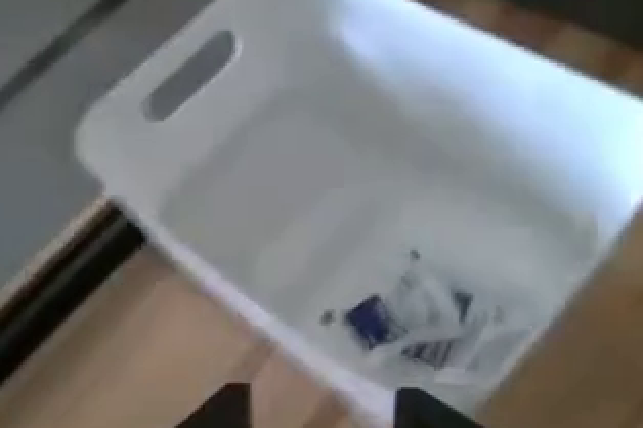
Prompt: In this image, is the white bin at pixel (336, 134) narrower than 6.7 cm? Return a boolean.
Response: false

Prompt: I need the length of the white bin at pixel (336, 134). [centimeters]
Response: Maybe 19.7 cm.

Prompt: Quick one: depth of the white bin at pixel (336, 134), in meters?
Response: It's 0.335 m away.

